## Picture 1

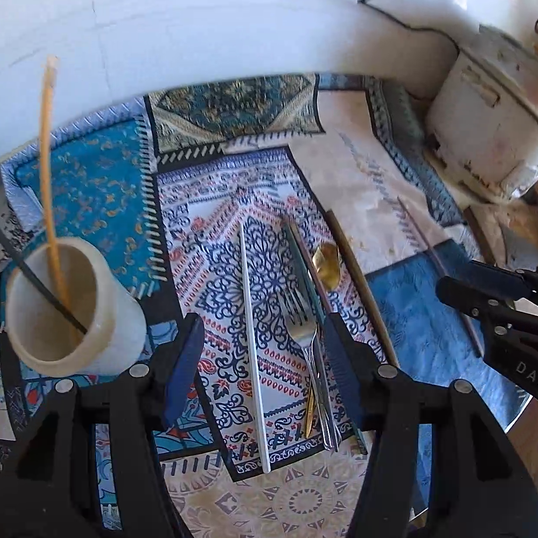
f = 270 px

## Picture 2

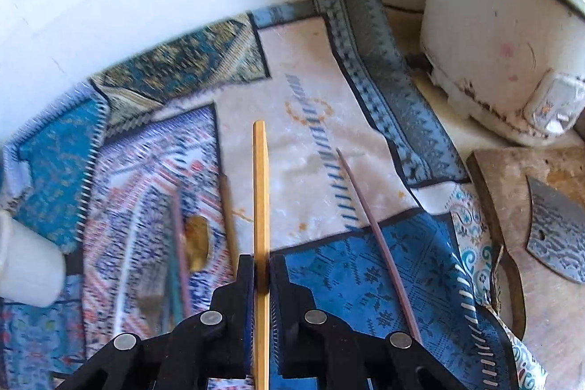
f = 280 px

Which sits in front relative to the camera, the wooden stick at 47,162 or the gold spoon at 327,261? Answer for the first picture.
The wooden stick.
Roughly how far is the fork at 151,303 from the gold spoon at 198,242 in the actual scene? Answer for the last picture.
7.1 cm.
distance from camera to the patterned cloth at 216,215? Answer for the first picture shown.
27.2 cm.
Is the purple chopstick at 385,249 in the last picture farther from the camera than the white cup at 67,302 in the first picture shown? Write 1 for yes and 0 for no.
1
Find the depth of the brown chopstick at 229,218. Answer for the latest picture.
23.7 cm.
